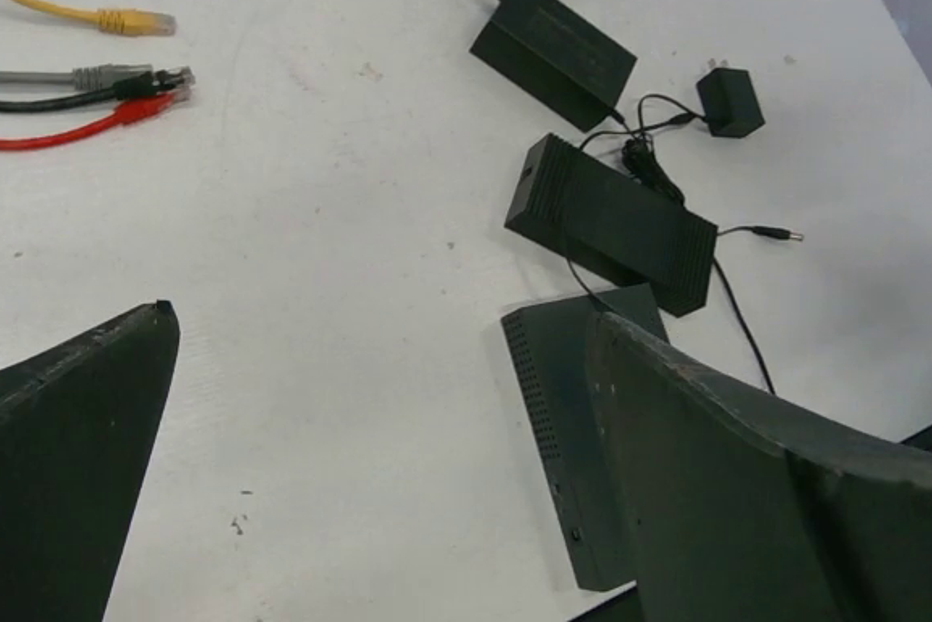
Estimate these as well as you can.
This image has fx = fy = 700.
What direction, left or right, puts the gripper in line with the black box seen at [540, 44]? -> right
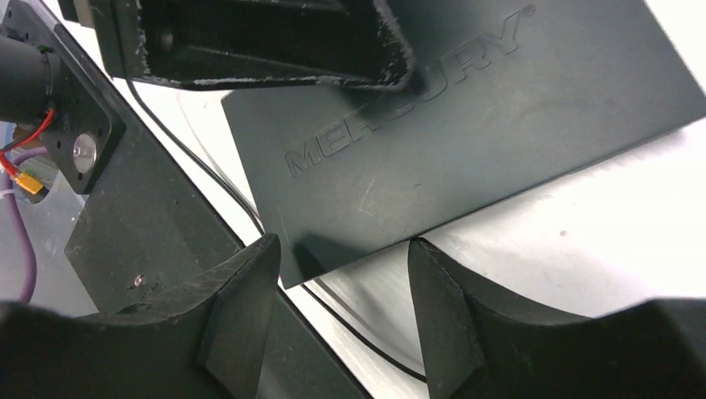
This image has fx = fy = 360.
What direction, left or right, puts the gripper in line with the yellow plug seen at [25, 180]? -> left
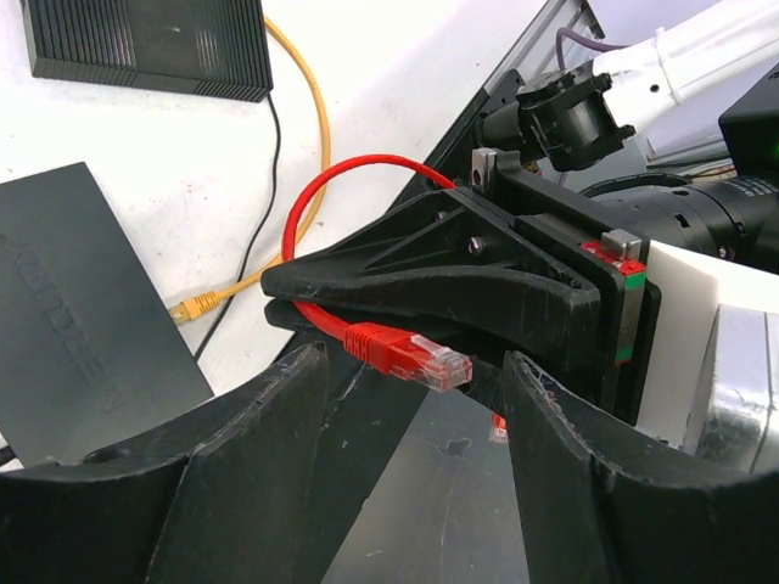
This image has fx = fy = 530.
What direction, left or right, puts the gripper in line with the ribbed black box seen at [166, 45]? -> left
